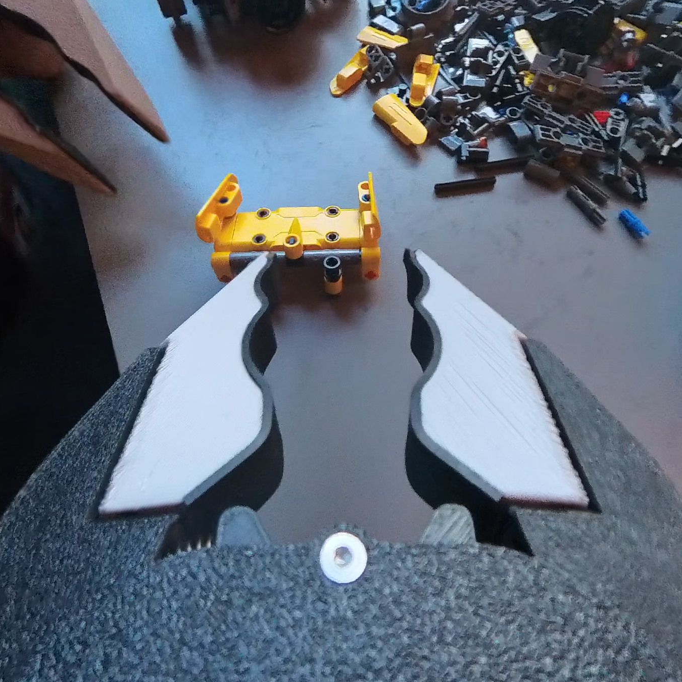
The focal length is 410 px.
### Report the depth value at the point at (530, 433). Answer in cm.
7.5 cm.

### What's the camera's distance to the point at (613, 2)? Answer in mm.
215 mm.

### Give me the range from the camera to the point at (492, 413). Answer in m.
0.078 m.

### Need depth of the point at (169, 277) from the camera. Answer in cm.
19.5 cm.

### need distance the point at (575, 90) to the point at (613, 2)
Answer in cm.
7.4 cm.

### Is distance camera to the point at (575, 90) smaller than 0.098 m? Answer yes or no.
No.

